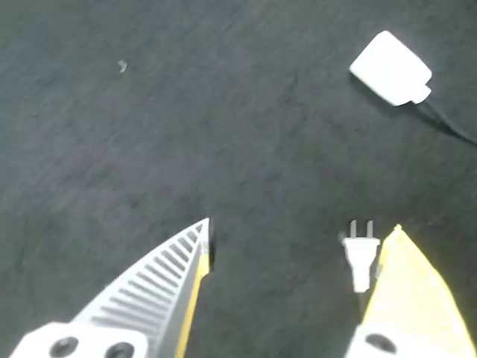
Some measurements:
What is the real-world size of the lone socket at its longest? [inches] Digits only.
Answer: 2.3
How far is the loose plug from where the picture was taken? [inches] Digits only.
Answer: 10.3
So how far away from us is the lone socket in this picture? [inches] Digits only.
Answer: 9.7
